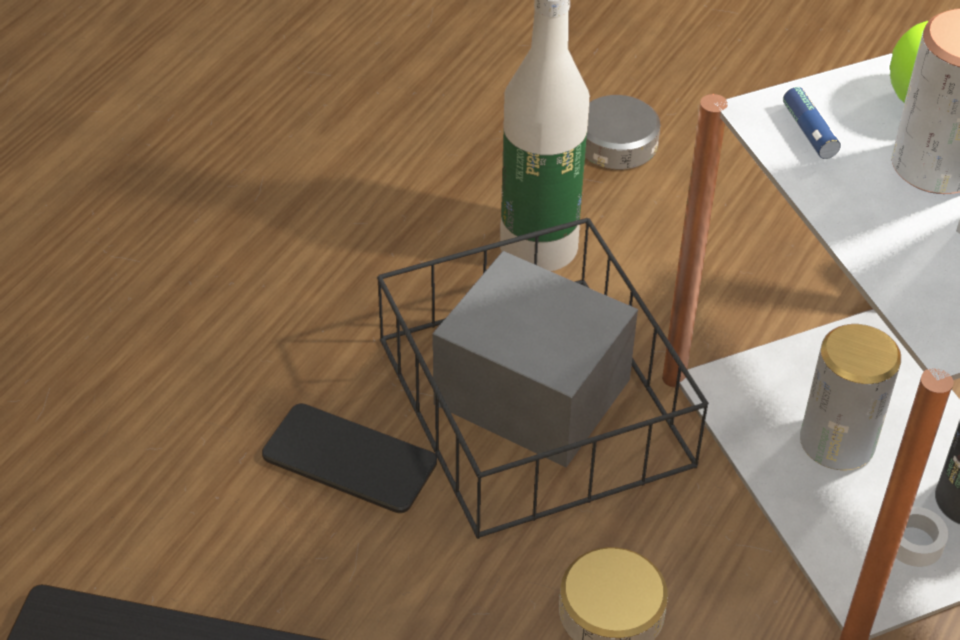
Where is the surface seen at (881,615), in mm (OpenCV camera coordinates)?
(322, 237, 1352)

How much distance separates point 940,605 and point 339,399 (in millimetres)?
542

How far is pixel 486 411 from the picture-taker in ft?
4.811

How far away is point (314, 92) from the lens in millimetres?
1798

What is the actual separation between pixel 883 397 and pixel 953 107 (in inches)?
12.01

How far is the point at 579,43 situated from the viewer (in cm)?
186.1

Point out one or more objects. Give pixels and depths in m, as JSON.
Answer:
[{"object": "battery", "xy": [811, 122], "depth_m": 1.253}, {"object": "can", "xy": [849, 396], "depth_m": 1.378}]

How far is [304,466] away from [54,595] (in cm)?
23.3

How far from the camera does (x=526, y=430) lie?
145.3 cm

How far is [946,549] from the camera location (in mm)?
1397

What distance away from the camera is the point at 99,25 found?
1.873 metres

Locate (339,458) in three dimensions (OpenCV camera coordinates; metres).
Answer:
(-0.121, 0.119, 1.451)

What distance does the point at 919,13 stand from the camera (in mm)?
1906

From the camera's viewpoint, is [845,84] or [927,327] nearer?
[927,327]

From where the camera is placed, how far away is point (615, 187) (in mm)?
1702

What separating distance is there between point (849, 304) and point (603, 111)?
0.327m

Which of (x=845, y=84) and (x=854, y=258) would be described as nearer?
(x=854, y=258)

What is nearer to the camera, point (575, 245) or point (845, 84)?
point (845, 84)
